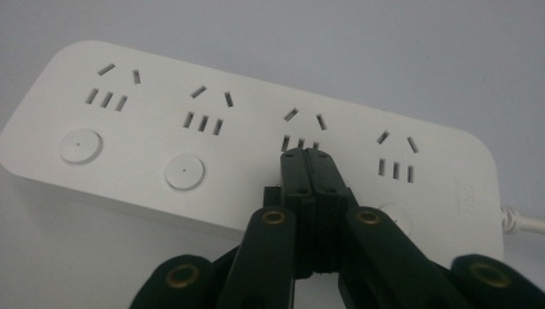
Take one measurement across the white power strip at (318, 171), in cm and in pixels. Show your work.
Actual span: about 20.0 cm
Endpoints: (24, 100), (501, 216)
Span in pixels = sqrt((501 - 24)^2 + (216 - 100)^2) = 491 px
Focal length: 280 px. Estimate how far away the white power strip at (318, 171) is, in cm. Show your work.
Distance = focal length * actual span / span in pixels = 280 * 20.0 / 491 = 11.4 cm
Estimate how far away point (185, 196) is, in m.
0.10
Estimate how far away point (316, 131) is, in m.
0.12
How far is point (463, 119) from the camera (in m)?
0.17
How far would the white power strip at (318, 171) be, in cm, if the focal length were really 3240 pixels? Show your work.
Distance = focal length * actual span / span in pixels = 3240 * 20.0 / 491 = 132.0 cm
